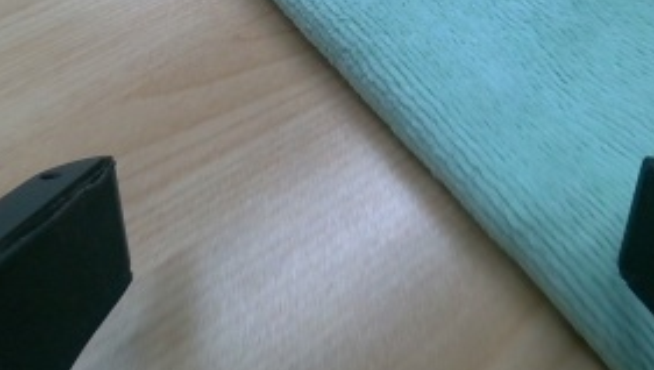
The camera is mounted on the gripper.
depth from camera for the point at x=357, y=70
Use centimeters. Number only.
11.8

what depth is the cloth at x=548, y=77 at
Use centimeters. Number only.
11.5

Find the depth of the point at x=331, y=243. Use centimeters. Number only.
11.7

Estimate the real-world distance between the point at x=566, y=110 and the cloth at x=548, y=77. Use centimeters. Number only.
1.0

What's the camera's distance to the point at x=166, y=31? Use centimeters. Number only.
14.3

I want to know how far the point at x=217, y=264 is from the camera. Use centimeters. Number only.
11.4

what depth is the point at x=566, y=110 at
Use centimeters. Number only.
11.0

